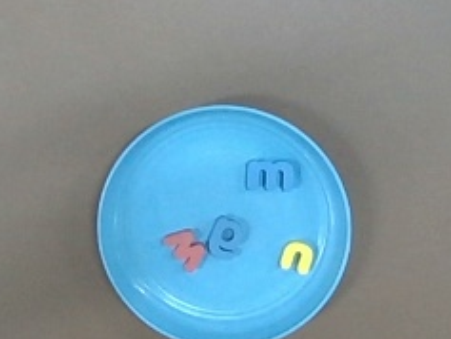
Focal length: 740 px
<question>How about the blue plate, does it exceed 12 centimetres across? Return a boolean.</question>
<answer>True</answer>
